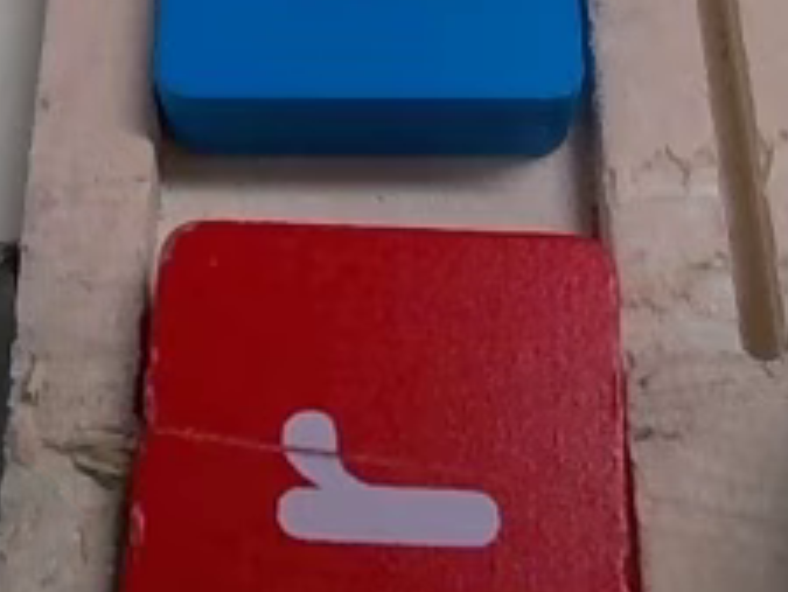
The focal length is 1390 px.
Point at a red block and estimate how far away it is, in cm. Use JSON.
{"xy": [379, 464], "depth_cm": 8.8}
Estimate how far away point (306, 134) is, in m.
0.10
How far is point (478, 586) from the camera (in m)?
0.08
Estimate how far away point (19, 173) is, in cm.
10.6
